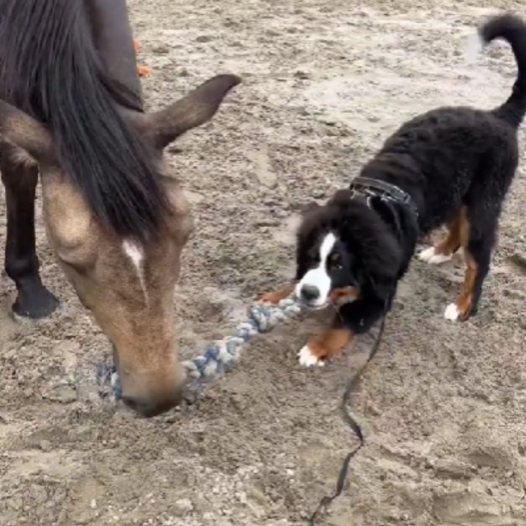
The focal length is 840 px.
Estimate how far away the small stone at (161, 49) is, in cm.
521.1
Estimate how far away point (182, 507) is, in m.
2.33
